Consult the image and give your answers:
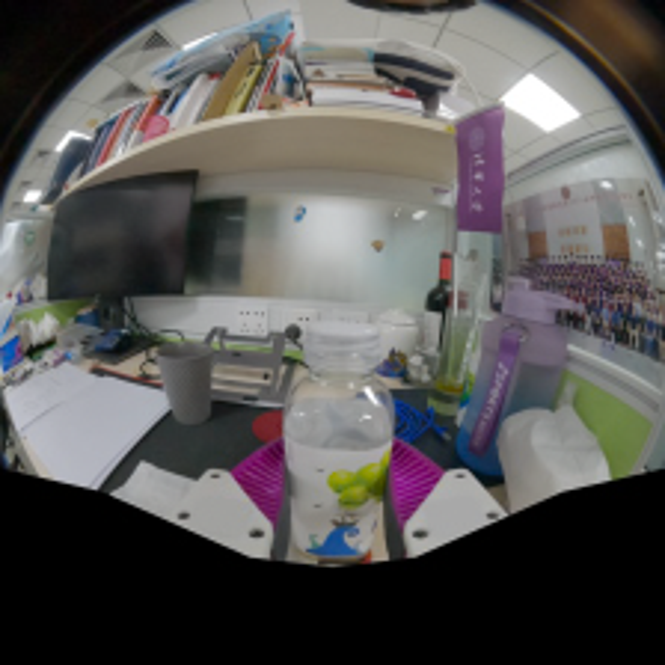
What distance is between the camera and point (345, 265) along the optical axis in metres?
0.604

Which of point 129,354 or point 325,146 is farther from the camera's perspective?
point 129,354

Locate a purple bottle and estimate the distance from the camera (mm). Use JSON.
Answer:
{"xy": [506, 372], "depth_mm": 202}

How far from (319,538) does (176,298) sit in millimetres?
663

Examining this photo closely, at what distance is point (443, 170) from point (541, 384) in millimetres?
481

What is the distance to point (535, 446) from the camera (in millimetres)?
134

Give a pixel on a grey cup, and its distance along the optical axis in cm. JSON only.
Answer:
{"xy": [188, 381], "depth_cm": 28.3}

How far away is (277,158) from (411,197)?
32.4 cm

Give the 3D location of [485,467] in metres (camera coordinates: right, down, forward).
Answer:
(0.170, 0.154, 0.224)

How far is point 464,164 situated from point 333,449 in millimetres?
403

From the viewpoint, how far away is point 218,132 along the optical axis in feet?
1.039

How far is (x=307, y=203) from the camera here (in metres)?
0.569

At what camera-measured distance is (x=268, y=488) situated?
8.9cm

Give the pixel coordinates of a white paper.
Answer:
[75,423]

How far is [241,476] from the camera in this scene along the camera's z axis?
0.093 metres

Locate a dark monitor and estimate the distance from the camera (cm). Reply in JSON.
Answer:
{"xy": [126, 238], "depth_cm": 46.5}

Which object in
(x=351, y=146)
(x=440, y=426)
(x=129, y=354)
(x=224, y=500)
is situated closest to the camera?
(x=224, y=500)

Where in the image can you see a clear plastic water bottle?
(339, 440)

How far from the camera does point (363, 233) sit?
1.916ft

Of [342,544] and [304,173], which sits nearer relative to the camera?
[342,544]

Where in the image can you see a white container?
[550, 455]

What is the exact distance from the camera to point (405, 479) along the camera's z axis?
0.095m

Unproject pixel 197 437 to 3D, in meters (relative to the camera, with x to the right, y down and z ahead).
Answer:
(-0.176, 0.138, 0.280)
